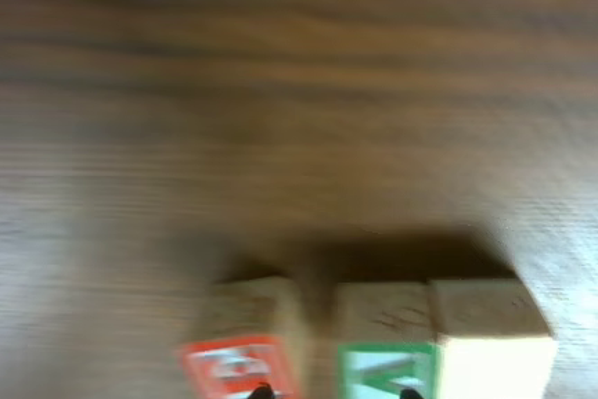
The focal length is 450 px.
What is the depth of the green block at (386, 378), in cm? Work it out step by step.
Real size ≈ 2.9 cm
Endpoints: (339, 378), (436, 378)
Size in the image = 436 - 339 = 97 px
Distance from the camera = focal length · real size / size in the image = 450 · 2.9 / 97 = 13.5 cm
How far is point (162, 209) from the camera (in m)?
0.15
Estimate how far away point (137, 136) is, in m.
0.14
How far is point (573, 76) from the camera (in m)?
0.12
